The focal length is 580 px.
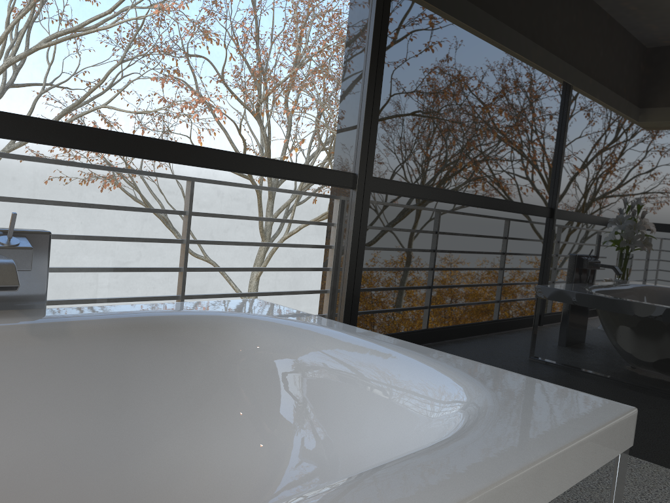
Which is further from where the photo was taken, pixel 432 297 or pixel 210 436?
pixel 432 297

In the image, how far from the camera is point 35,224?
3519 mm

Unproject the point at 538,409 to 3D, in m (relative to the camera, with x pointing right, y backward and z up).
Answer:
(0.41, -1.17, -0.33)

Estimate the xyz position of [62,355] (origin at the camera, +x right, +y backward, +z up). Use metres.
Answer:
(-0.69, -1.48, -0.28)

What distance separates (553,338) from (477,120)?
1.10 metres

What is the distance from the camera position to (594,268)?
246 cm

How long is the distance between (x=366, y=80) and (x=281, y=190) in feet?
11.9

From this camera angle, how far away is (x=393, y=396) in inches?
56.8

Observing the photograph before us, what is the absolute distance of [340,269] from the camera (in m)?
7.42

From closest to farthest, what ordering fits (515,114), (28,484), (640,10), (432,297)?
(28,484) → (640,10) → (515,114) → (432,297)

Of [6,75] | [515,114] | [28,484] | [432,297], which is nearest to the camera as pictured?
[28,484]

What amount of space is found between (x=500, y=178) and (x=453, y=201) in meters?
0.28

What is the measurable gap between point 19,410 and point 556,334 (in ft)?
6.87

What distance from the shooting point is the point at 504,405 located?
45.9 inches

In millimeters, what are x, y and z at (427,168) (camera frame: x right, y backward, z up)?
(490, -3068, 407)

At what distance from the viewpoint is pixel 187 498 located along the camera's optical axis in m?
1.52

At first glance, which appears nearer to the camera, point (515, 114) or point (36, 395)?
point (36, 395)

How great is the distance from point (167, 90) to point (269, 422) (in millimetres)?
3176

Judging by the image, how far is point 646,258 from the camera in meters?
2.32

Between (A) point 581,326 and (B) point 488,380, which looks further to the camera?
(A) point 581,326

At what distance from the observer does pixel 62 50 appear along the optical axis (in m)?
3.71

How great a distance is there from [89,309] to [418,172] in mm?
1932

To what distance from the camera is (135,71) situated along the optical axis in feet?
13.2
